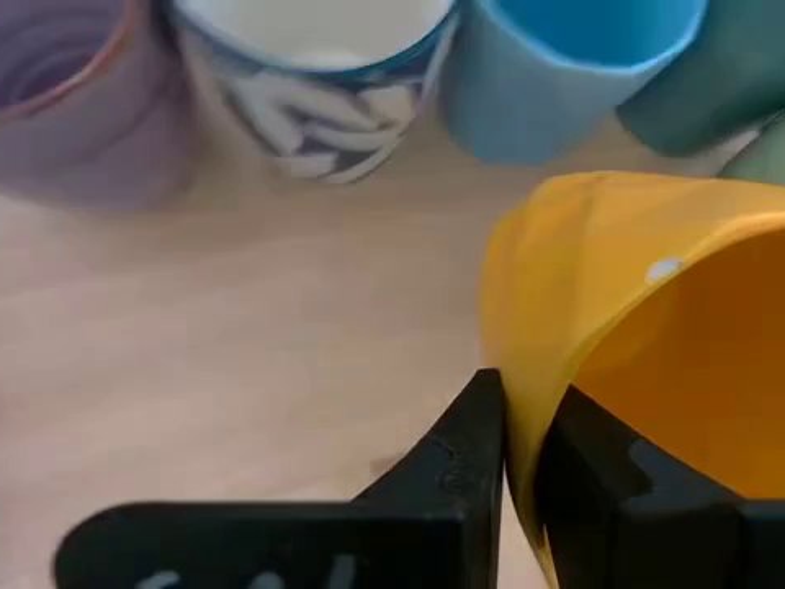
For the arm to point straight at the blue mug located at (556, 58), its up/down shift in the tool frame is 68 mm up.
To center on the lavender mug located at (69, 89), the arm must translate left.
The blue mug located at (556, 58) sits 114 mm from the gripper's fingertips.
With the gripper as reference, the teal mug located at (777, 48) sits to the right.
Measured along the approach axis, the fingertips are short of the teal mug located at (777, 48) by 118 mm.
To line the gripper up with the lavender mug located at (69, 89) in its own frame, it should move 105 mm left and 58 mm up.
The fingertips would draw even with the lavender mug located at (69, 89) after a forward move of 36 mm.
